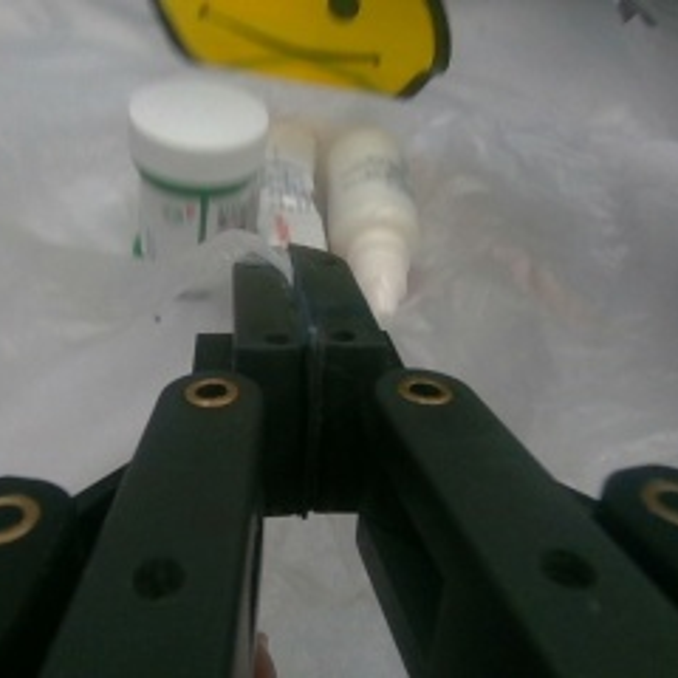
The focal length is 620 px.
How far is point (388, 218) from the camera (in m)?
0.227
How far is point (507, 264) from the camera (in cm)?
23.4
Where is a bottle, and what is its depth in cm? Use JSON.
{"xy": [368, 201], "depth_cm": 23.4}
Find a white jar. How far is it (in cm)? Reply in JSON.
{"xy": [196, 120], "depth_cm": 18.9}
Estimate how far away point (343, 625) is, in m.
0.141
